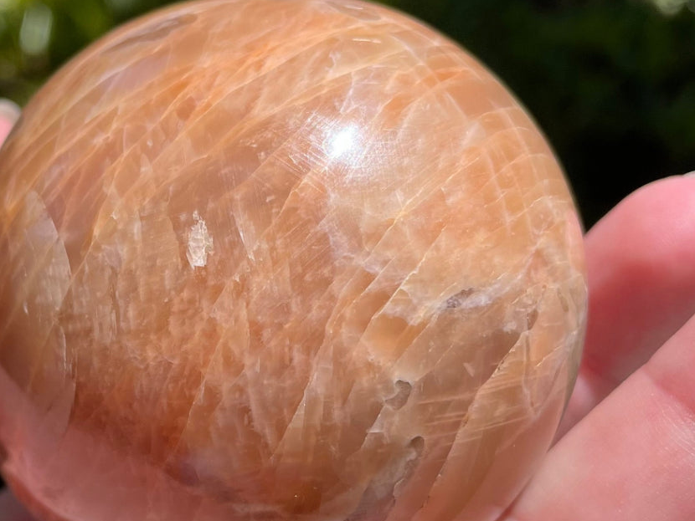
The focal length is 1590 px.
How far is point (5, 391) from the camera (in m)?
0.164
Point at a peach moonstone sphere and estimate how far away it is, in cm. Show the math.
Location: (270, 300)
Edges: (31, 506), (513, 99)
Span in the image = √((513 - 31)² + (506 - 99)²) = 631 px
Real span ≈ 6.3 cm
Distance from the camera = focal length · real span / span in the image = 1590 · 6.3 / 631 = 15.9 cm
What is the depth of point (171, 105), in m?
0.161
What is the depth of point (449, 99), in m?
0.164
